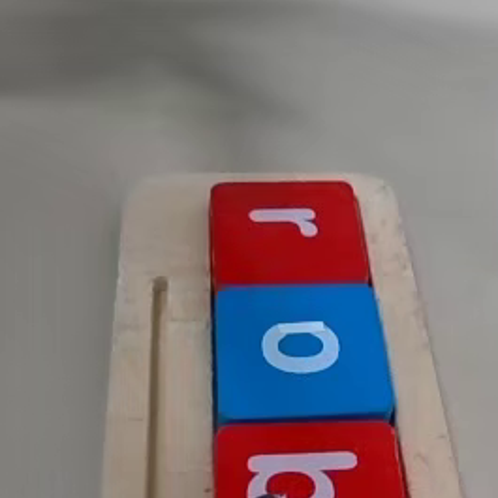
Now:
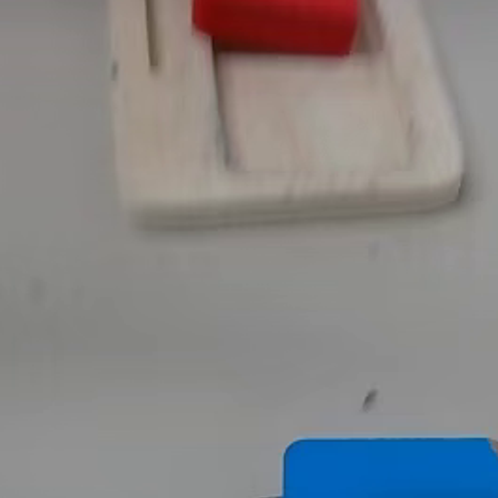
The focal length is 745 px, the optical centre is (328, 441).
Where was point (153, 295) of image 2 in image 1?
out of view
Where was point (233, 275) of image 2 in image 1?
out of view
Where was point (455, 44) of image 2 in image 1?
out of view
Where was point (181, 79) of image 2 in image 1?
out of view
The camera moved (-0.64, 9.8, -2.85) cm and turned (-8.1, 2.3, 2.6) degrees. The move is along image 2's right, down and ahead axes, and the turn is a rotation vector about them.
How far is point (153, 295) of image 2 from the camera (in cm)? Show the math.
In image 1: out of view, so can't triangulate
Depth ≈ 11.7 cm
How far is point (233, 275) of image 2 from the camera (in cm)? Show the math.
In image 1: out of view, so can't triangulate
Depth ≈ 11.9 cm
